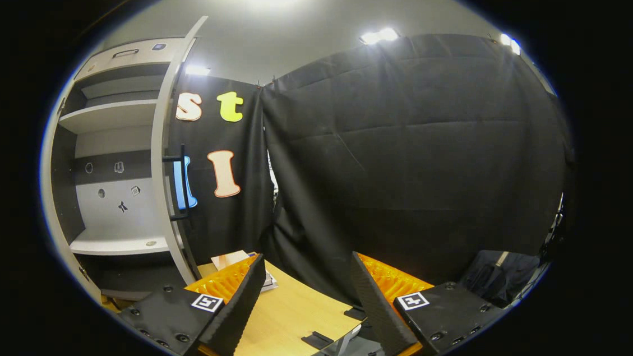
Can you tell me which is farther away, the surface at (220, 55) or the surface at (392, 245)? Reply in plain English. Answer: The surface at (220, 55) is further away.
